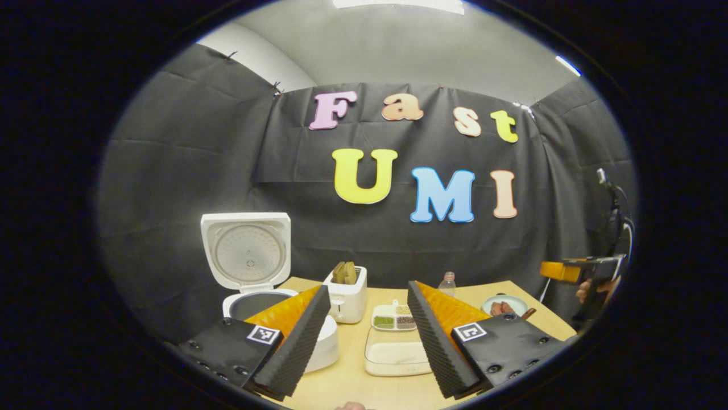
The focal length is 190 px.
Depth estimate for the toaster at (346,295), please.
~49.9 centimeters
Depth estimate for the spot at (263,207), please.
~99.3 centimeters
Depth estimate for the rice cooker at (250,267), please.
~41.9 centimeters
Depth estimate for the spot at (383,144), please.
~94.6 centimeters
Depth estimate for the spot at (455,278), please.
~84.8 centimeters
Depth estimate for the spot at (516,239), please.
~72.3 centimeters
